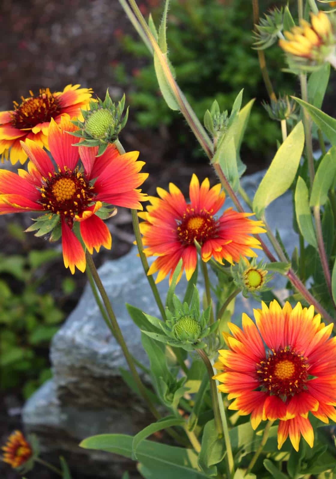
Q: will need to grip the orange and yellow flower at pixel (194,225), how wide is it
A rough figure will do. Reply in plain English.
A: The real-world width of the orange and yellow flower at pixel (194,225) is close to 7 cm.
Q: What's the distance to the leaf with hairy edge at pixel (280,170) from the camera position? A rough figure will do. Reply in plain English.
A: Seen from the camera, the leaf with hairy edge at pixel (280,170) lies at a depth of 45 cm.
Q: Give me the longest visible dimension of the leaf with hairy edge at pixel (280,170). A rough figure will do. Reply in plain English.
A: The physical length of the leaf with hairy edge at pixel (280,170) comes to roughly 6 cm.
Q: Estimate depth: the orange and yellow flower at pixel (194,225). A rough figure will do. Reply in plain English.
A: In this image, the depth of the orange and yellow flower at pixel (194,225) is roughly 45 cm.
Q: The leaf with hairy edge at pixel (280,170) from the flower stem at pixel (120,335), distance? A rough figure will do. Reply in plain English.
A: The real-world distance between the leaf with hairy edge at pixel (280,170) and the flower stem at pixel (120,335) is approximately 13 cm.
Q: Which of these two is further from the camera: the flower stem at pixel (120,335), the gray rock? Reply in plain English.
A: In this photo, of the flower stem at pixel (120,335) and the gray rock, the more distant one is the gray rock.
